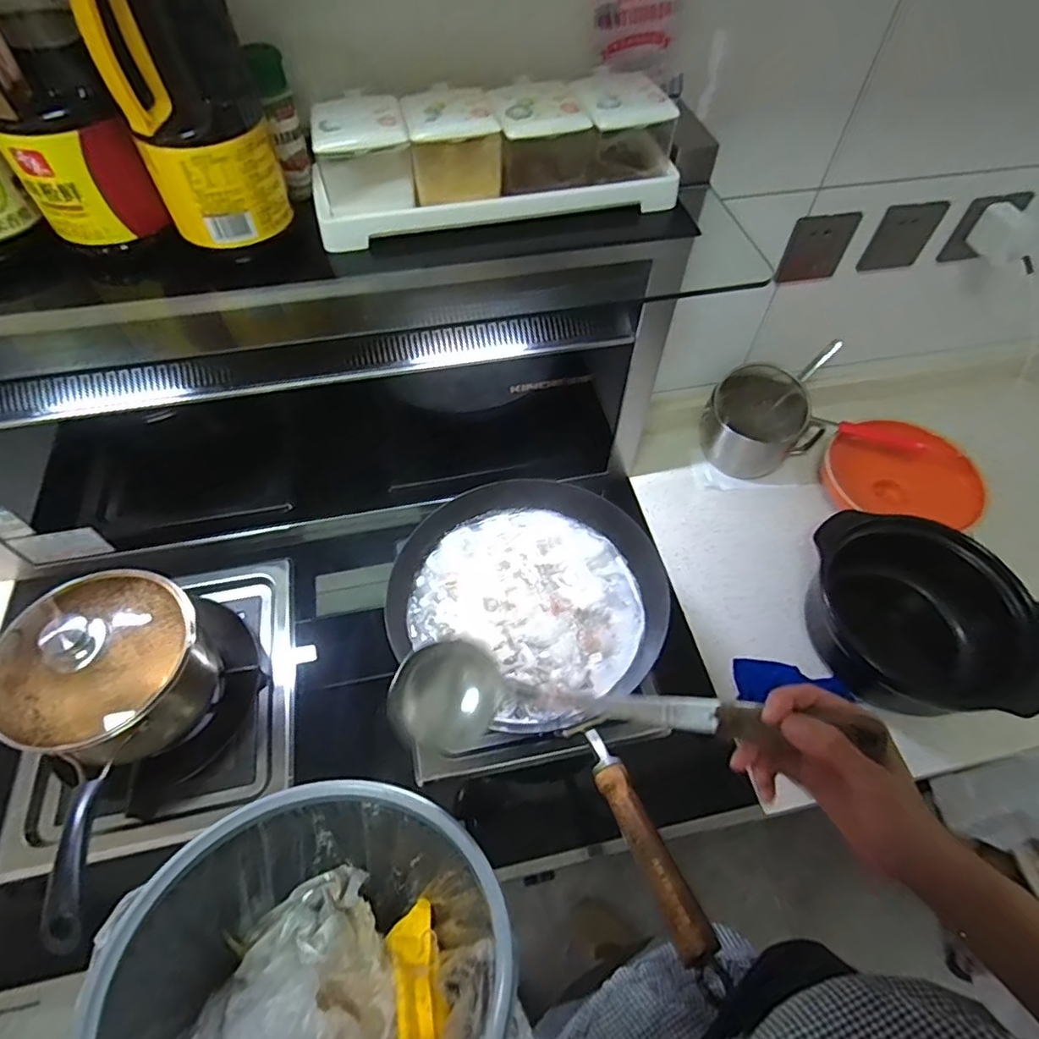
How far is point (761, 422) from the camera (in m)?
0.829
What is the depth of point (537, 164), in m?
0.448
